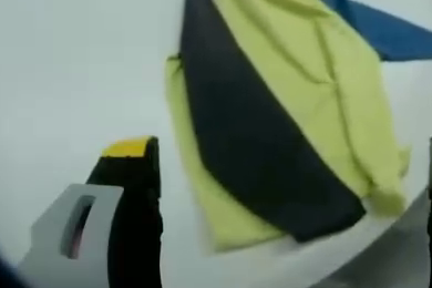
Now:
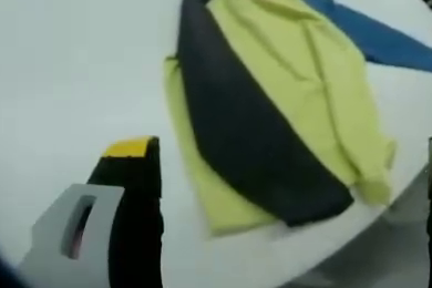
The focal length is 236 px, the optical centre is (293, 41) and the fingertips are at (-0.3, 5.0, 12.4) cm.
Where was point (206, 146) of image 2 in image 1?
[209, 153]
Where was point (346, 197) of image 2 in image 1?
[357, 209]
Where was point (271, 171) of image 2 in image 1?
[280, 181]
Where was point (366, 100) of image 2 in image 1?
[380, 104]
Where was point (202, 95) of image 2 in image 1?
[206, 97]
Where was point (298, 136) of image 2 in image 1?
[308, 142]
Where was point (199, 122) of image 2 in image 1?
[202, 126]
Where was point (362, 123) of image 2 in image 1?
[377, 129]
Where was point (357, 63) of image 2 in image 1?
[371, 64]
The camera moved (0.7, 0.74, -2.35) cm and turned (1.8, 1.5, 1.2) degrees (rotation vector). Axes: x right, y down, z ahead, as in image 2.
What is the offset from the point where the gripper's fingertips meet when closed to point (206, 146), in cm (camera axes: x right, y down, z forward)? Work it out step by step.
In image 1: (209, 153)
Lens distortion: too large to triangulate
Depth ≈ 20.3 cm
Right of the camera ≈ -8.5 cm
Down from the camera ≈ 10.4 cm
Offset = (right, down, depth) - fingertips = (-8.5, 10.4, 20.3) - (-0.3, 5.0, 12.4) = (-8.2, 5.4, 7.9) cm
Between the fingers? no
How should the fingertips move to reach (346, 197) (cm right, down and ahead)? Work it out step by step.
In image 1: (357, 209)
Lens distortion: too large to triangulate
Depth ≈ 21.2 cm
Right of the camera ≈ 5.8 cm
Down from the camera ≈ 17.2 cm
Offset = (right, down, depth) - fingertips = (5.8, 17.2, 21.2) - (-0.3, 5.0, 12.4) = (6.1, 12.2, 8.8) cm
Between the fingers? no
